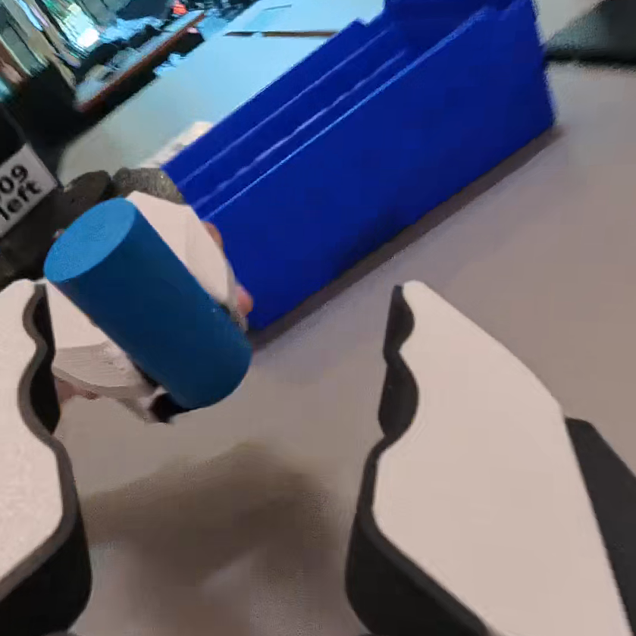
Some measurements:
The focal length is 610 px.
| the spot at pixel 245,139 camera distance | 23 in |
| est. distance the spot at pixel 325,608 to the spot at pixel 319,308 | 9 in |
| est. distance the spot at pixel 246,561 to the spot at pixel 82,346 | 7 in |
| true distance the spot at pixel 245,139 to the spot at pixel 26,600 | 22 in |
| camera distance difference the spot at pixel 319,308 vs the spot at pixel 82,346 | 10 in |
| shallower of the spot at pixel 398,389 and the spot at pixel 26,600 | The spot at pixel 26,600 |
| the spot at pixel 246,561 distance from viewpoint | 12 in |
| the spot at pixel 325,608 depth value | 11 in |
